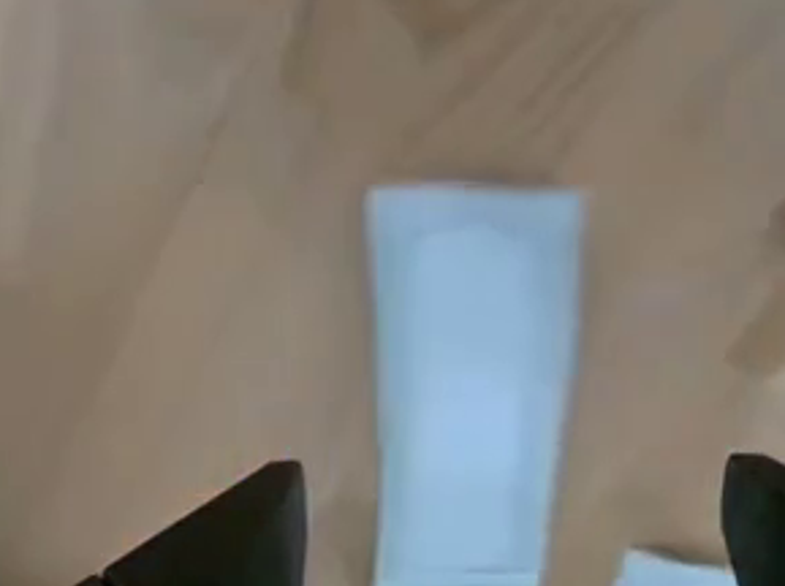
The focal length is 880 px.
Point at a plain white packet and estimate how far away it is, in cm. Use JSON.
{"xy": [471, 245], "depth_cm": 14.0}
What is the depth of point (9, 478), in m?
0.159
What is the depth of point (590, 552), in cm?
17.5
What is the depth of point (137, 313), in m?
0.144
